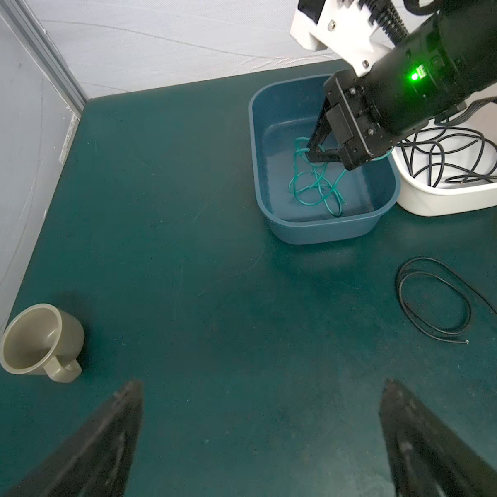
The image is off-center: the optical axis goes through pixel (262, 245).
1. What translation vector, in cm, points from the camera to the beige cup? Axes: x right, y down, z forward.
(-25.6, 10.4, 32.1)
